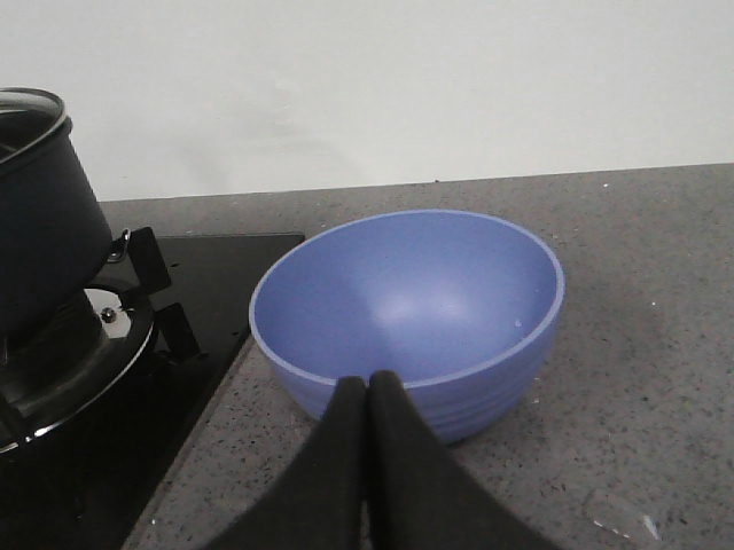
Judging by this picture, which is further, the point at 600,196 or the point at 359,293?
the point at 600,196

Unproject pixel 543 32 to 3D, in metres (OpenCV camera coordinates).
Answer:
(0.143, -0.192, 0.470)

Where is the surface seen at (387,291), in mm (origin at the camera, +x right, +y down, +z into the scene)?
(10, 17, 343)

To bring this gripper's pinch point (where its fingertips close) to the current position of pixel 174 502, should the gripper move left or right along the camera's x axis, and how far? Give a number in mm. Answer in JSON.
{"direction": "left", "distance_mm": 94}

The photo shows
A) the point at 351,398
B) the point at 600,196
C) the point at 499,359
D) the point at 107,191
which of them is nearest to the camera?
the point at 351,398

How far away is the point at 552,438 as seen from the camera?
26.6 cm

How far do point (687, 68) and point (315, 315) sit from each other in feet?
1.239

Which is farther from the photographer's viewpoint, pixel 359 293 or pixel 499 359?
pixel 359 293

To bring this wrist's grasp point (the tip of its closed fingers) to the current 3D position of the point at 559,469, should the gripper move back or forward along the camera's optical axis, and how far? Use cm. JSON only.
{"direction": "forward", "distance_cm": 13.4}

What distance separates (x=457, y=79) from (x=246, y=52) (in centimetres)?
19.5

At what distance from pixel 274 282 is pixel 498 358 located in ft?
0.438

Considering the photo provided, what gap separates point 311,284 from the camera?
319 mm

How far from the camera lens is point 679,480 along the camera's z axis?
238mm

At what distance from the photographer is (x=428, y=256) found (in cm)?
33.3

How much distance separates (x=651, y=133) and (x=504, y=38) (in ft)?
0.513

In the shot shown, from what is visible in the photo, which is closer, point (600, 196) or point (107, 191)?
point (600, 196)

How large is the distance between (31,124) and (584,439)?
14.27 inches

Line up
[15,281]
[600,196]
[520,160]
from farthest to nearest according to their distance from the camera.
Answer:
[520,160] > [600,196] > [15,281]

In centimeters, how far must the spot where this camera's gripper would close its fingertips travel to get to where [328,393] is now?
10.2

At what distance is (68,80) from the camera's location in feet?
1.853

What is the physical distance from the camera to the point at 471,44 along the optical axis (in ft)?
1.589

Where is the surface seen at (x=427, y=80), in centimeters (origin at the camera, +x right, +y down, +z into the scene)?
(5.0, -16.4, 50.7)

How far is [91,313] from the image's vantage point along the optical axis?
37.0 centimetres

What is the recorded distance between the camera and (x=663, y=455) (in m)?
0.249

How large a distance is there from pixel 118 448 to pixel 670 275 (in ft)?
1.121

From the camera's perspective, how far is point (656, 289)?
350 millimetres

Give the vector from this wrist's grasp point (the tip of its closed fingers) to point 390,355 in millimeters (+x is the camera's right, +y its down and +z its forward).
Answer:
(10, 21, 204)
